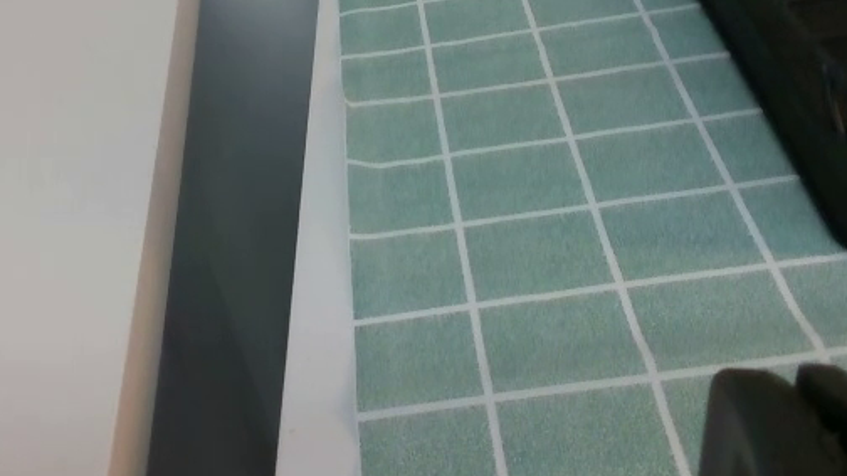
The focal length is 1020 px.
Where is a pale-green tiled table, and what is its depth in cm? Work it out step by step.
Position in the image: (523, 258)
Edge pixels: (350, 229), (810, 206)
Size in the image = √((810 - 350)² + (229 - 206)²) = 461 px
Real size ≈ 17.3 cm
Distance from the camera = focal length · real size / size in the image = 1020 · 17.3 / 461 = 38.3 cm
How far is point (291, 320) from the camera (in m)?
0.375
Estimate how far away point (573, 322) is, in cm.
35.4
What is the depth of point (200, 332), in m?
0.887
